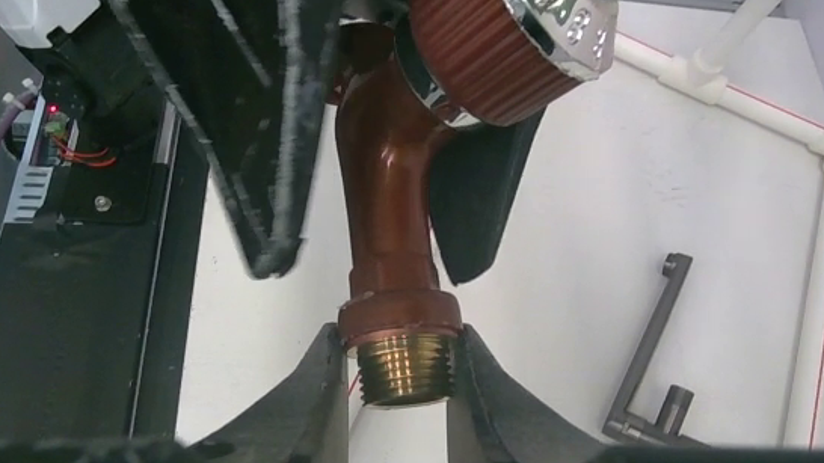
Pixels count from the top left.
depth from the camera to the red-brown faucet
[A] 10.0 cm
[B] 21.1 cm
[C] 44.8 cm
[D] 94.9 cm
[A] 10.0 cm

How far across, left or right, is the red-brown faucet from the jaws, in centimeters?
right 1.9 cm

